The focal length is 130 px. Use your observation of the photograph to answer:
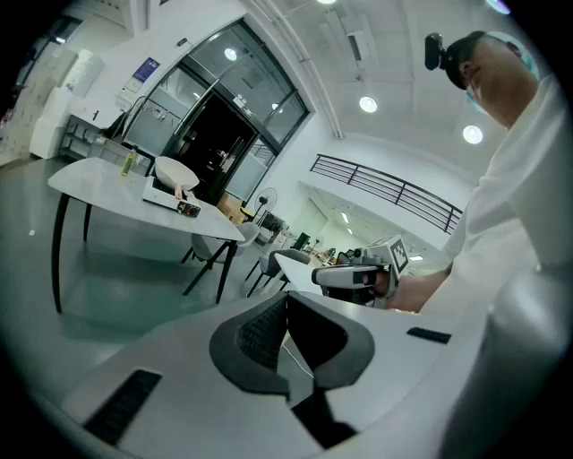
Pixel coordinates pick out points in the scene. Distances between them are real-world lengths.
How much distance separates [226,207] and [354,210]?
3694 mm

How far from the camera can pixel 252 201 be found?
3761 mm

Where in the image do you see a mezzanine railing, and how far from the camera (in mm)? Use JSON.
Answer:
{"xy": [384, 184], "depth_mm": 3183}

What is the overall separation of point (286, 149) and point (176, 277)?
12.927ft

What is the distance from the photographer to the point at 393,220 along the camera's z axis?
293.3 cm

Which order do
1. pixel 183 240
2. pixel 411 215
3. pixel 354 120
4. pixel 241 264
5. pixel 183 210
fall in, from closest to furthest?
pixel 183 210
pixel 183 240
pixel 241 264
pixel 411 215
pixel 354 120

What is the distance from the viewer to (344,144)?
13.104 feet

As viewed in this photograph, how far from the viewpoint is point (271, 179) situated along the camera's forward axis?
3742mm

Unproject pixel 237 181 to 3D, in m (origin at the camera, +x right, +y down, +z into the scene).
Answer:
(-1.320, -1.254, 3.448)

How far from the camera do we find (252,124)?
2824 mm

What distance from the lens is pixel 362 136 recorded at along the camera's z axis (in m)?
3.687

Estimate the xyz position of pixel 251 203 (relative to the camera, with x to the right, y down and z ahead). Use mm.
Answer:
(-1012, -709, 3779)

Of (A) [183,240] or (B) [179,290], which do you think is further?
(A) [183,240]

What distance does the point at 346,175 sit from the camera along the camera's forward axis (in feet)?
12.465

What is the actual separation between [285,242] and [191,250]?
3.345 metres

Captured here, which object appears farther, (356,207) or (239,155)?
(356,207)

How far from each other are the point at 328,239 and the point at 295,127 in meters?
4.382

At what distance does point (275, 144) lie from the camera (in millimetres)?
3519
